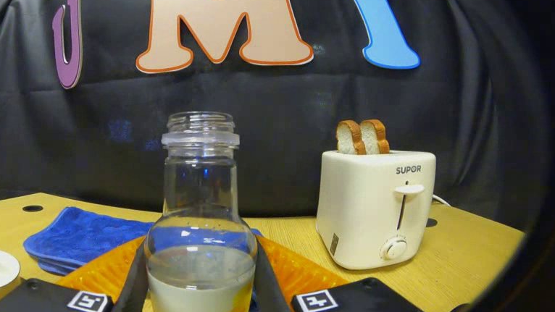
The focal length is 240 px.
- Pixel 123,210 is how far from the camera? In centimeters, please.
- approx. 46.5cm
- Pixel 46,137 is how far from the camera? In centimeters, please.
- approx. 40.1cm
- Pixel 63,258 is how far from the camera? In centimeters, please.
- approx. 16.2cm
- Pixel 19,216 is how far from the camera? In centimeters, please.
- approx. 25.2cm
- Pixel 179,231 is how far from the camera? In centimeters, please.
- approx. 9.2cm
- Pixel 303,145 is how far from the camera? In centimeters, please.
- approx. 45.6cm
